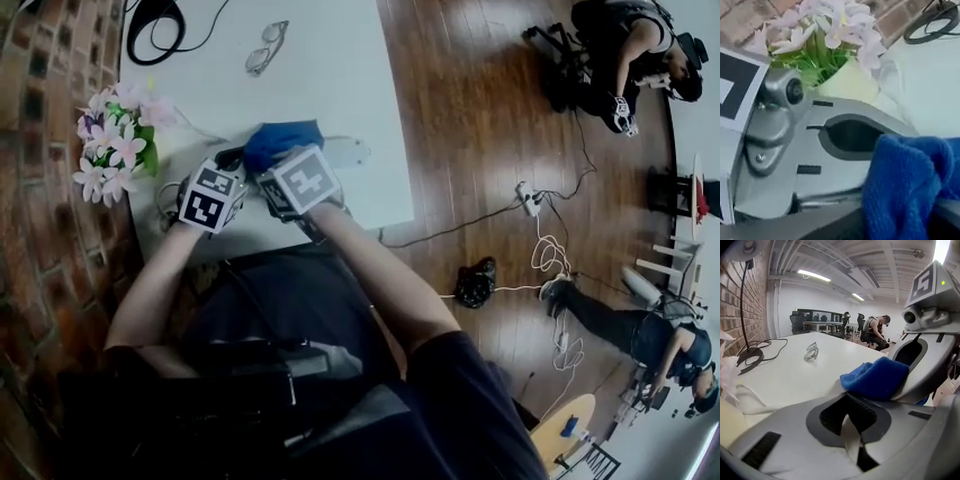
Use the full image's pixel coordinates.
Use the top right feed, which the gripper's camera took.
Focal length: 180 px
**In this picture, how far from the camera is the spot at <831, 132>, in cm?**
Roughly 13.8 cm.

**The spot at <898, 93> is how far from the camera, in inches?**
Roughly 10.1 in.

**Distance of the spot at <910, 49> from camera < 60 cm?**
Yes.

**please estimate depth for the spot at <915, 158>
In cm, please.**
Roughly 7.4 cm.

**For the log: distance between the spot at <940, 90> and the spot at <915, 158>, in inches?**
Roughly 6.7 in.

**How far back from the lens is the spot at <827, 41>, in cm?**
Roughly 21.0 cm.

